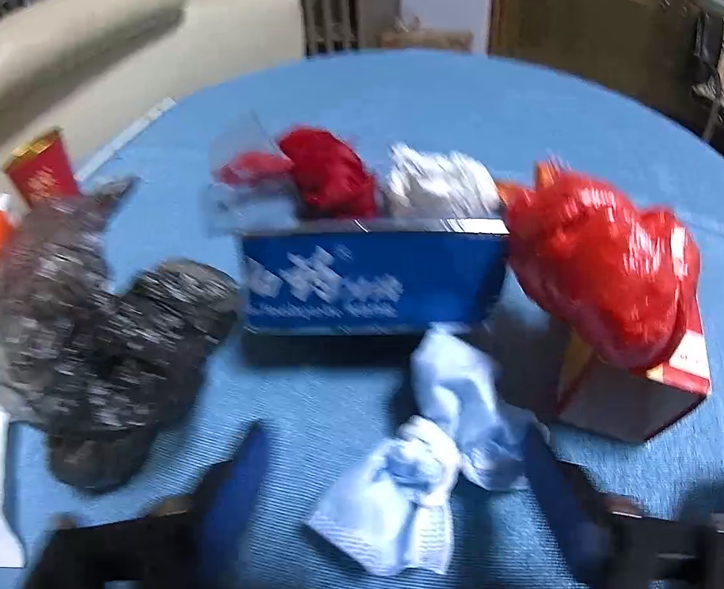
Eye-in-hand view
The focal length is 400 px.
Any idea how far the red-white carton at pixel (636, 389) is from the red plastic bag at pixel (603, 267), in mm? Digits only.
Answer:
52
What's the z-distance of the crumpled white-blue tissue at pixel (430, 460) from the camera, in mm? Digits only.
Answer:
111
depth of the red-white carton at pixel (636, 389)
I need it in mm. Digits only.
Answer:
105
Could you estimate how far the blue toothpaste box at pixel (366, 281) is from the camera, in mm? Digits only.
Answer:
134
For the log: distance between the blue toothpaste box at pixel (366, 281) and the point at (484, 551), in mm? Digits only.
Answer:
103
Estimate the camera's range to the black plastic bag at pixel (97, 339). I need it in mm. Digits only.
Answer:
129
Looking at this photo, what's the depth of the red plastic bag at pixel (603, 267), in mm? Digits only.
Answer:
85
